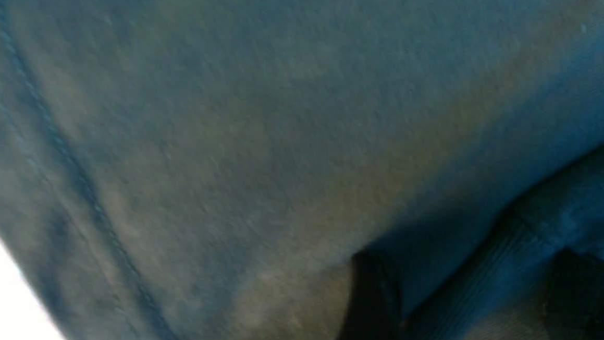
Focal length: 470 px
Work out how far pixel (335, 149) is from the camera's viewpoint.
0.108 m.
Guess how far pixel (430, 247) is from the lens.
0.116 m.
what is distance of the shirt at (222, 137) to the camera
0.107 m.
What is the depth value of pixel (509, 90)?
0.102 m.
